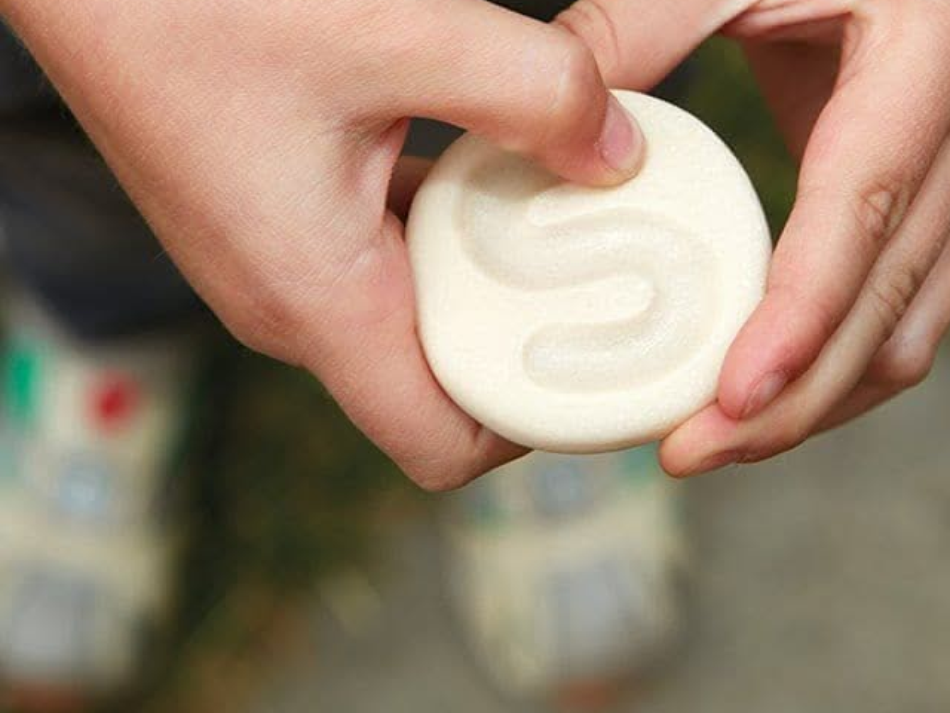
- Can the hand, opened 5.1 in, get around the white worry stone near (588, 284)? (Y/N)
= Y
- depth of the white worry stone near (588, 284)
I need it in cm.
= 42.1
